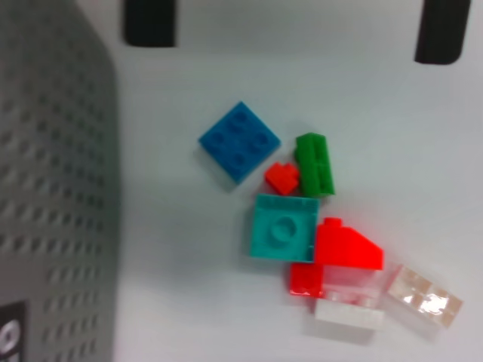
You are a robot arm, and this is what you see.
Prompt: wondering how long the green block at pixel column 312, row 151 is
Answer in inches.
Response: 1.2 inches

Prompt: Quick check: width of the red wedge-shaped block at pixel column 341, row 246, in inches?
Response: 0.7 inches

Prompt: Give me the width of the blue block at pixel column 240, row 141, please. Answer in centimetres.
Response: 3.0 centimetres

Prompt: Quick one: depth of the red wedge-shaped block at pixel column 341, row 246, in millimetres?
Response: 215 millimetres

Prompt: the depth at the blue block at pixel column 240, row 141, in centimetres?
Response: 23.3 centimetres

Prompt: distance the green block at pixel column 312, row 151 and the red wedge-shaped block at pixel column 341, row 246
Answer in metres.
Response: 0.048 metres

